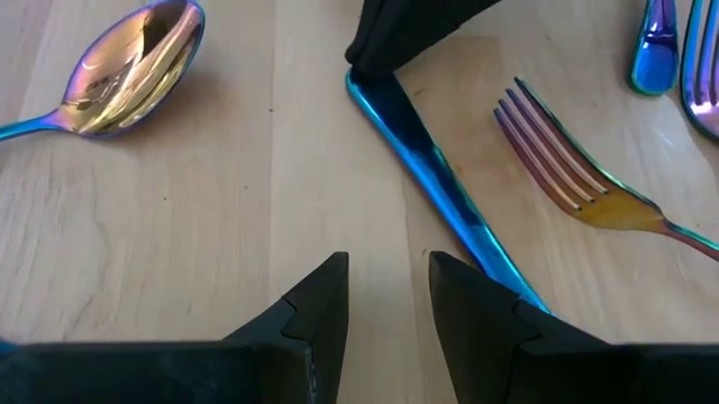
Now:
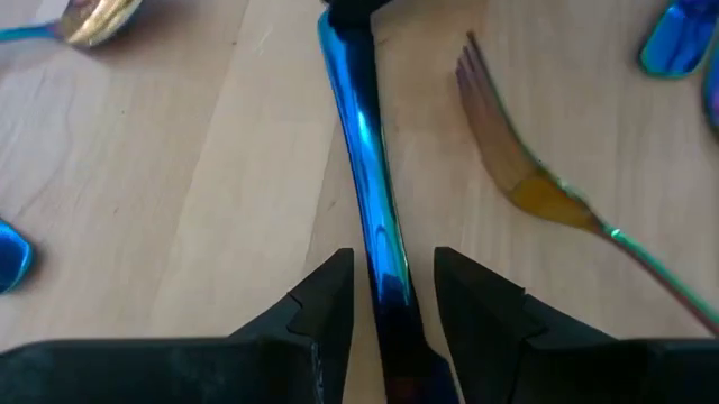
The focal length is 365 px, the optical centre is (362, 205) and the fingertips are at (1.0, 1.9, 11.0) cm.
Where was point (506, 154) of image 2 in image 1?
[573, 177]
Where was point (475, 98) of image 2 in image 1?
[526, 131]
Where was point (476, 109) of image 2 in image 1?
[529, 141]
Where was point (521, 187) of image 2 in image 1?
[593, 205]
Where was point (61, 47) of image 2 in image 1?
[68, 140]
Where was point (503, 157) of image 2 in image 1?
[570, 179]
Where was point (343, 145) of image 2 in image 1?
[414, 192]
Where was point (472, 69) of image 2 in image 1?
[518, 106]
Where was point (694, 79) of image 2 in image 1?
[671, 93]
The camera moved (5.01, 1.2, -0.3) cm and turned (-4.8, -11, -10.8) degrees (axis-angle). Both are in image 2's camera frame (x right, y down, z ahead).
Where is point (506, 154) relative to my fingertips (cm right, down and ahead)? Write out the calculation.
Same point in image 1: (573, 177)
Lens distortion: small
Without the rotation = (573, 177) rotated by (4.8, 11, 10.8) degrees = (686, 193)
Parallax in x = 686 - 506 = 180 px
Pixels from centre = 686 - 362 = 324 px
Depth = (focal length · move right - pixels from centre · move ahead) / parallax = (365 · 5.01 - 324 · (-0.3)) / 180 = (1828.65 - (-97.2)) / 180 = 1925.85 / 180 = 10.7 cm
Right of the camera = (x - centre x) · depth / focal length = (506 - 362) · 10.7 / 365 = 4.2 cm
Down from the camera = (y - centre y) · depth / focal length = (154 - 205) · 10.7 / 365 = -1.5 cm
Offset = (right, down, depth) - fingertips = (4.2, -1.5, 10.7) - (1.0, 1.9, 11.0) = (3.2, -3.4, -0.3) cm
Would closing now pinch that exact spot? no
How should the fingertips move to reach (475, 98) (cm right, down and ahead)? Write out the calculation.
Same point in image 1: (526, 131)
Lens distortion: small
Without the rotation = (526, 131) rotated by (4.8, 11, 10.8) degrees = (640, 132)
Parallax in x = 640 - 475 = 165 px
Pixels from centre = 640 - 362 = 278 px
Depth = (focal length · move right - pixels from centre · move ahead) / parallax = (365 · 5.01 - 278 · (-0.3)) / 165 = (1828.65 - (-83.4)) / 165 = 1912.05 / 165 = 11.6 cm
Right of the camera = (x - centre x) · depth / focal length = (475 - 362) · 11.6 / 365 = 3.6 cm
Down from the camera = (y - centre y) · depth / focal length = (98 - 205) · 11.6 / 365 = -3.4 cm
Offset = (right, down, depth) - fingertips = (3.6, -3.4, 11.6) - (1.0, 1.9, 11.0) = (2.6, -5.3, 0.6) cm
Would closing now pinch that exact spot? no
